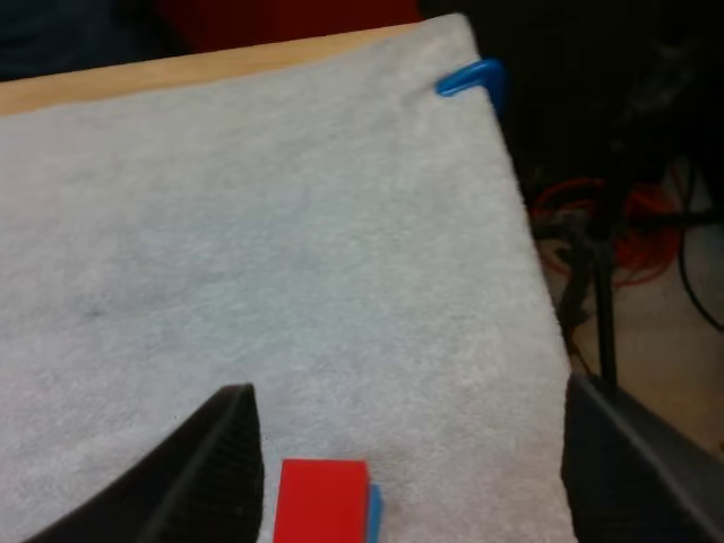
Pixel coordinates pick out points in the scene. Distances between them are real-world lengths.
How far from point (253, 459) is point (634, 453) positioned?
6.0 cm

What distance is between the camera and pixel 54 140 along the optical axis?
21.30 inches

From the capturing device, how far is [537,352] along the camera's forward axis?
1.414ft

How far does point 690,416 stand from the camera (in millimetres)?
1222

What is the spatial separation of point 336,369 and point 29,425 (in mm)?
190

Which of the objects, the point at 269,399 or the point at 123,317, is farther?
the point at 123,317

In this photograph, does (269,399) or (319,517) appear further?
(269,399)

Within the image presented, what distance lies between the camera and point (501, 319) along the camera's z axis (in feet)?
1.46

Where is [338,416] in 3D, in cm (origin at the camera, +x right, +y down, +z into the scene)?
(-1.9, 8.2, 41.6)

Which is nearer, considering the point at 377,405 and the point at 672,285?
the point at 377,405

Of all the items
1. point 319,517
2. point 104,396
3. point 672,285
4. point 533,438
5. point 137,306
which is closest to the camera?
point 319,517

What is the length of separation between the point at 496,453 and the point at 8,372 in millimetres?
309

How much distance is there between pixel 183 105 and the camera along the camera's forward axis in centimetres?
55.2

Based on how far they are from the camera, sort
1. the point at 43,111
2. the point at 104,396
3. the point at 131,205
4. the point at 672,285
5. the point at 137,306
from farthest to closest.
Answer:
the point at 672,285, the point at 43,111, the point at 131,205, the point at 137,306, the point at 104,396

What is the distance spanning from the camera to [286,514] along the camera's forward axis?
1.026ft

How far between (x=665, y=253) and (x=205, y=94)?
1102mm

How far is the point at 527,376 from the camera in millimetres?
423

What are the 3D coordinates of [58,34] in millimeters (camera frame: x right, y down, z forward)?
(-288, -229, 641)

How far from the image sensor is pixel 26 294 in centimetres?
47.2

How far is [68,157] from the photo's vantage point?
0.53 metres

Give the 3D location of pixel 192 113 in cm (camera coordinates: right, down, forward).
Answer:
(-14.0, -13.3, 54.8)

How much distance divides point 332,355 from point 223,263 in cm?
10.5
